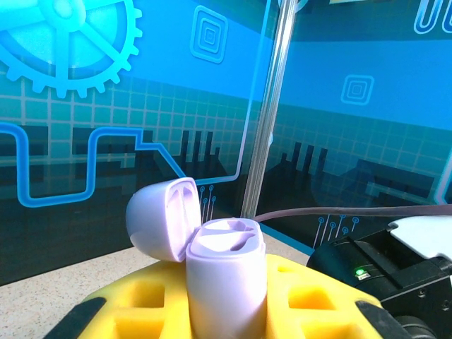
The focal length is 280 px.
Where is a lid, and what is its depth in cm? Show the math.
Pixel: (164, 211)
Edge pixels: (158, 183), (169, 261)
Size in pixels = sqrt((169 - 158)^2 + (261 - 183)^2) = 79 px
Physical size ≈ 2.1 cm
Depth = focal length * physical size / size in pixels = 280 * 2.1 / 79 = 7.4 cm
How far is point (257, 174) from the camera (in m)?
0.95
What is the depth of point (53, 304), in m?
0.47
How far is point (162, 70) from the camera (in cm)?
61.5
